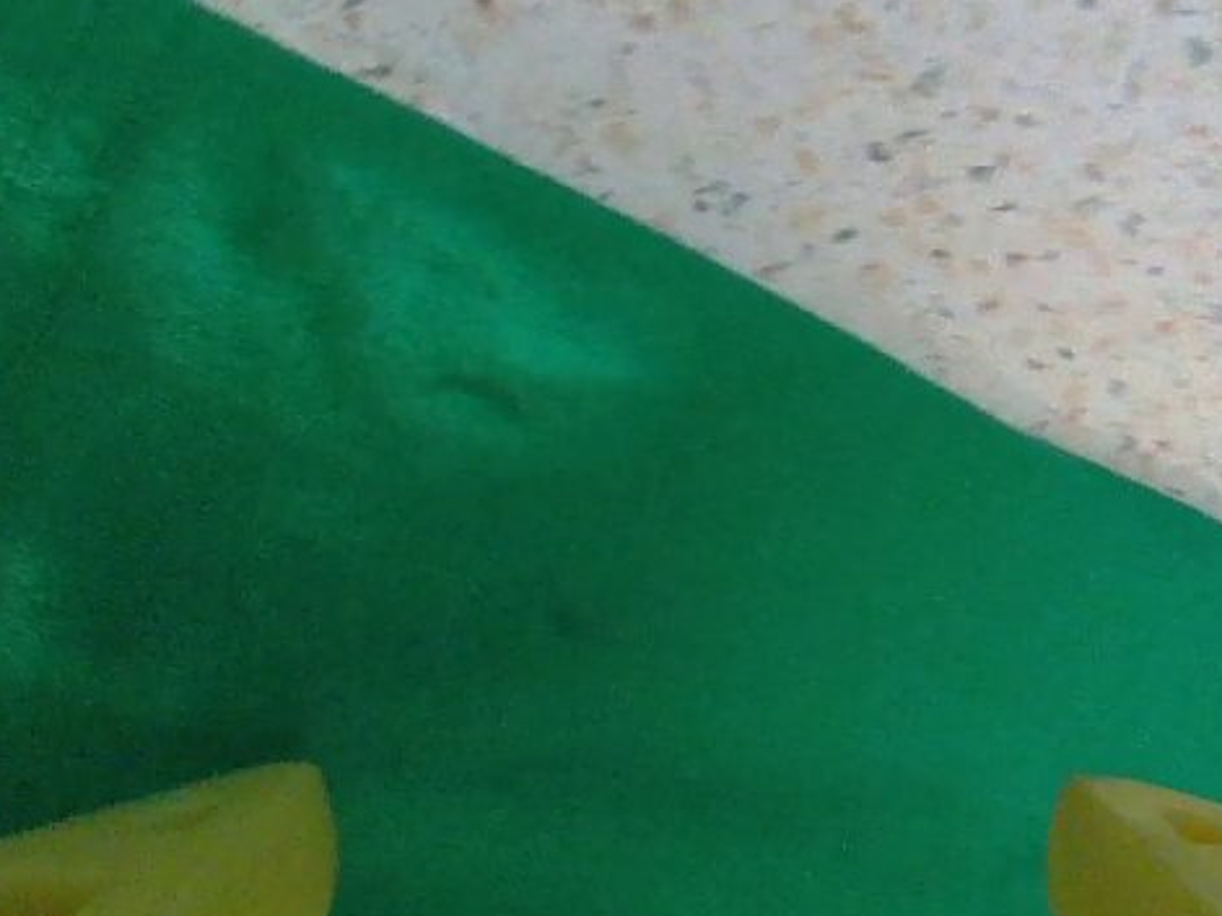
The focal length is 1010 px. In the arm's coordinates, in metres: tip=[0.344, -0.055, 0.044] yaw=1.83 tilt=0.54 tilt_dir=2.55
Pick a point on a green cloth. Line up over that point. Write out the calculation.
Green cloth: at (286, 429)
Going straight down, the gripper lands at: (594, 721)
Offset right in the image ≈ -0.032 m
Offset up in the image ≈ 0.035 m
Image right, in the arm's axes = (cos(yaw), sin(yaw)) = (cos(1.83), sin(1.83)) = (-0.256, 0.967)
Image up, in the arm's axes = (-sin(yaw), cos(yaw)) = (-0.967, -0.256)
Move = offset right * image right + offset up * image up = -0.032 * (-0.256, 0.967) + 0.035 * (-0.967, -0.256) = (-0.026, -0.040) m
Goal = tip + move = (0.344, -0.055) + (-0.026, -0.040) = (0.318, -0.095) m
Length of the move = sqrt((-0.026)^2 + (-0.040)^2) = 0.048 m
Lined up before moving (within 0.02 m)? 0.048 >= 0.02, so no
